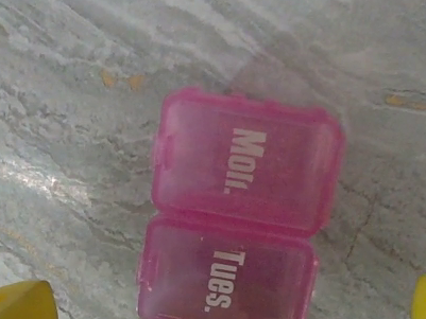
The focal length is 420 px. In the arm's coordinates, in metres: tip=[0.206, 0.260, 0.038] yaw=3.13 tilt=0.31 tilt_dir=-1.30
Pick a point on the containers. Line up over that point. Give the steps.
Containers: at (243, 173)
Going straight down, the gripper lands at: (235, 293)
Error right in the picture ~ 0.003 m
Error up in the picture ~ 0.028 m
Picture right, in the arm's axes = (cos(yaw), sin(yaw)) = (cos(3.13), sin(3.13)) = (-1.000, 0.012)
Picture up, in the arm's axes = (-sin(yaw), cos(yaw)) = (-0.012, -1.000)
Move = error right * picture right + error up * picture up = 0.003 * (-1.000, 0.012) + 0.028 * (-0.012, -1.000) = (-0.003, -0.028) m
Goal = tip + move = (0.206, 0.260) + (-0.003, -0.028) = (0.203, 0.232) m
Length of the move = sqrt((-0.003)**2 + (-0.028)**2) = 0.028 m
Already lined up (within 0.02 m)? 0.028 >= 0.02, so no
